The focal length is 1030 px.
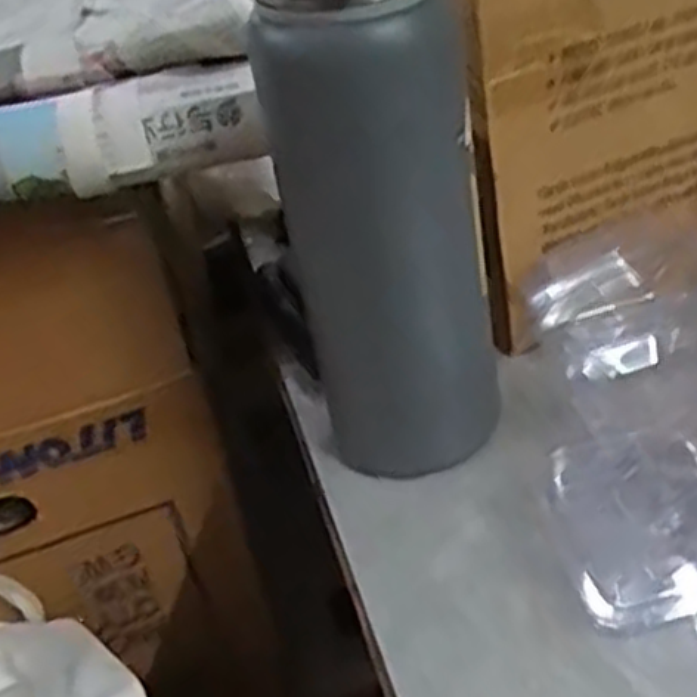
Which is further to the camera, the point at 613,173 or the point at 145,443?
the point at 145,443

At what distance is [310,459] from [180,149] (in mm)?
164

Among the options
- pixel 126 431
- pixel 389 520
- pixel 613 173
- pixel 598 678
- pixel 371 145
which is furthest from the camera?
pixel 126 431

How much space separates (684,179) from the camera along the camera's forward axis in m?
0.538

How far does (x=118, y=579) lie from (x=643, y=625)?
385 mm

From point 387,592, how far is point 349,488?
69mm

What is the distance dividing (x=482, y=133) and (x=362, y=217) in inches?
2.84

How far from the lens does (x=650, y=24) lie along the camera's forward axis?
0.481 m

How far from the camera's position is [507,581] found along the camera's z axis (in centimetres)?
42.2

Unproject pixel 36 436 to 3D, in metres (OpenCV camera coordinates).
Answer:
(-0.173, 0.048, 0.596)

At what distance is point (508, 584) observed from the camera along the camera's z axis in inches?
16.58

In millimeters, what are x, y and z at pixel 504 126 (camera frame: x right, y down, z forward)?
(73, -104, 474)

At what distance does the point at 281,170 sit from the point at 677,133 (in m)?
0.219

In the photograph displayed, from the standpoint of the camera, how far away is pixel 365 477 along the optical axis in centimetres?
49.3

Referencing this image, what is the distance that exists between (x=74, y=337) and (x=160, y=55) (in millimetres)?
190

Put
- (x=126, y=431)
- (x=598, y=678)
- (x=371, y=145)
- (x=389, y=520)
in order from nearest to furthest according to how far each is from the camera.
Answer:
(x=598, y=678), (x=371, y=145), (x=389, y=520), (x=126, y=431)

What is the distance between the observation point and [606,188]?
51.9 cm

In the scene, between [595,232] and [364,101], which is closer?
[364,101]

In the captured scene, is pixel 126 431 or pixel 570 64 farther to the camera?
pixel 126 431

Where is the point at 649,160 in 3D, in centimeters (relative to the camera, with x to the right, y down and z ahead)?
(15.6, -9.8, 52.3)

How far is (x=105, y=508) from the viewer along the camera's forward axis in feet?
2.108

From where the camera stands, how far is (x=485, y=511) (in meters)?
0.455

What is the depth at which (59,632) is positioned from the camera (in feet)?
1.927
